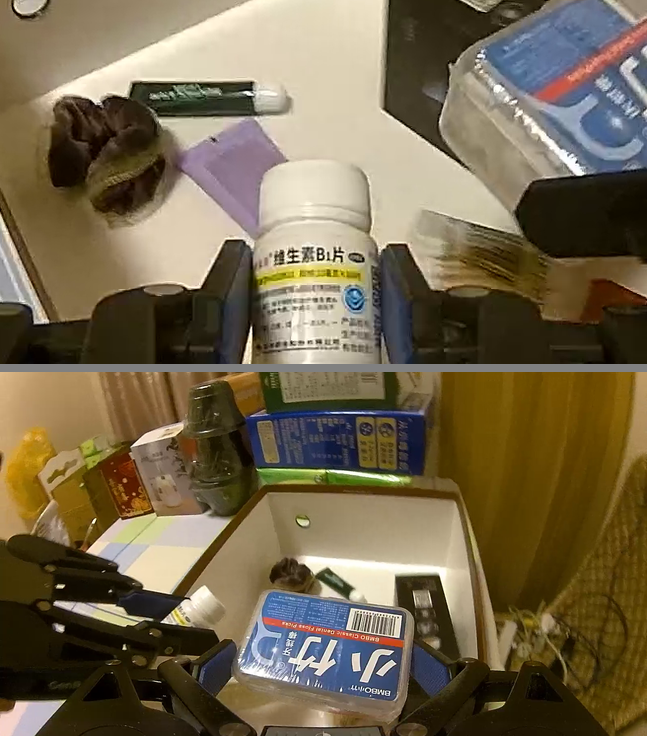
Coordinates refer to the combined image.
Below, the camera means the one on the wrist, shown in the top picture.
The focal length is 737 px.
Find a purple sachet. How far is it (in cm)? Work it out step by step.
Pixel: (233, 166)
Opposite edges: (212, 198), (270, 138)
Size in pixels = √((270 - 212)² + (198 - 138)²) = 83 px
Physical size ≈ 4.0 cm
Distance = focal length × physical size / size in pixels = 737 × 4.0 / 83 = 35.5 cm
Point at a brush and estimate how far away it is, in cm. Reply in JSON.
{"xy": [481, 253], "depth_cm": 27.8}
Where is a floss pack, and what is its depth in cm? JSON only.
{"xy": [605, 85], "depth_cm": 16.7}
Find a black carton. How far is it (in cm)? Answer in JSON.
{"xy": [452, 26], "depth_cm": 30.2}
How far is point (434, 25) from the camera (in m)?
0.31
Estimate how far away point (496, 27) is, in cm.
29.4
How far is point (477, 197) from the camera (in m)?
0.33
